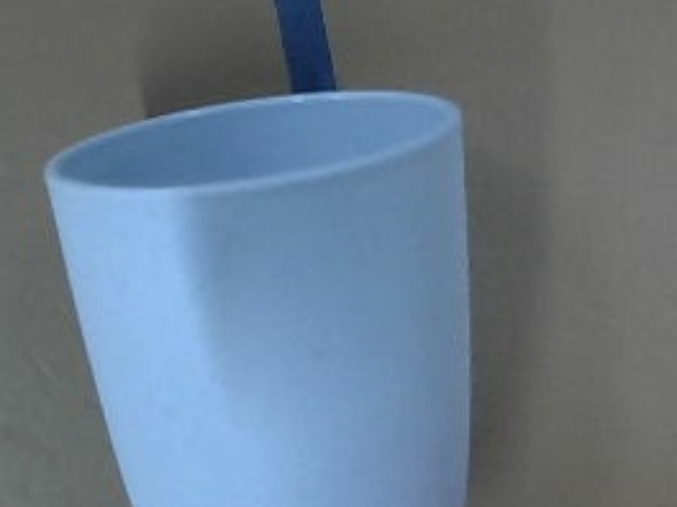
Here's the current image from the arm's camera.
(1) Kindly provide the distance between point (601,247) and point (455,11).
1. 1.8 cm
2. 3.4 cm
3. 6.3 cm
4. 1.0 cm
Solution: 3. 6.3 cm
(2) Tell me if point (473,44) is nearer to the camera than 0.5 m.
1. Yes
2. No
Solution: 1. Yes
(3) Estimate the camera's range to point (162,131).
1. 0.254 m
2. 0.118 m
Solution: 1. 0.254 m
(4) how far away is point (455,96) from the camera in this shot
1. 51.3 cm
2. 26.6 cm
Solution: 2. 26.6 cm
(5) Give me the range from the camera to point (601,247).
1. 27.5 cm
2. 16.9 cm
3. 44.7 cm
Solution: 1. 27.5 cm
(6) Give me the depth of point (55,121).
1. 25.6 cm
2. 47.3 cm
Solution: 1. 25.6 cm
